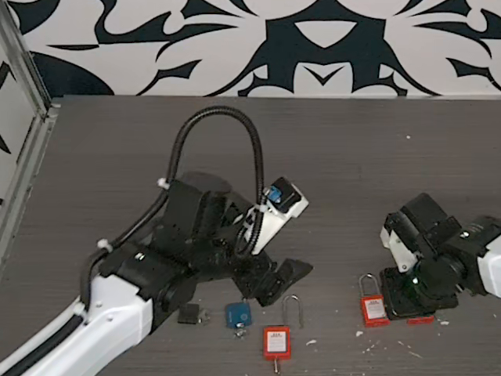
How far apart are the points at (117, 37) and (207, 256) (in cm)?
65.8
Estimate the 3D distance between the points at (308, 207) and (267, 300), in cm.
12.6
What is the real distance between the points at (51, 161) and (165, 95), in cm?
26.9
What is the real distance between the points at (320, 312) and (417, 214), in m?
0.30
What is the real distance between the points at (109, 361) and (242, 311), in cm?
40.2
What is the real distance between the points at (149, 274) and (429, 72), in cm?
83.9
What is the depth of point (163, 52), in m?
1.20
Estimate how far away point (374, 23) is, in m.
1.17
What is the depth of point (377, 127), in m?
1.28
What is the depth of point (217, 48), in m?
1.19
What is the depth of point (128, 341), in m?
0.56
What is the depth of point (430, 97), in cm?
129.3
